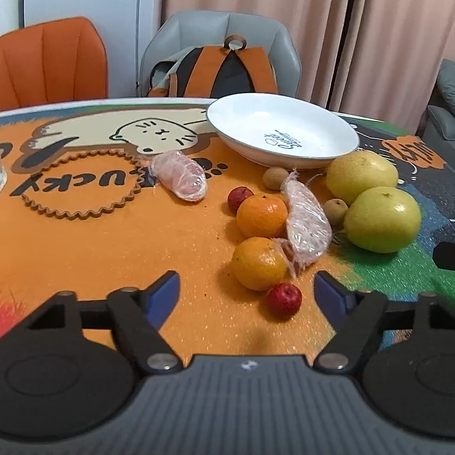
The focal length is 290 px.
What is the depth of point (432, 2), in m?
1.256
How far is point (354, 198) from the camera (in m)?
0.294
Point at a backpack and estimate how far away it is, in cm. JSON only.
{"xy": [208, 71], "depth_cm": 72.5}
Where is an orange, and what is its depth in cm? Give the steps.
Position in the image: (258, 262)
Opposite edges: (245, 240), (270, 287)
Apparent size = sqrt((270 - 245)**2 + (287 - 240)**2) = 53 px
Real size ~ 3.9 cm
Depth = focal length * real size / apparent size = 290 * 3.9 / 53 = 21.3 cm
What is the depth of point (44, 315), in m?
0.073
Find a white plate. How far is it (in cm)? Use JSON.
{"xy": [282, 131], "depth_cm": 43.3}
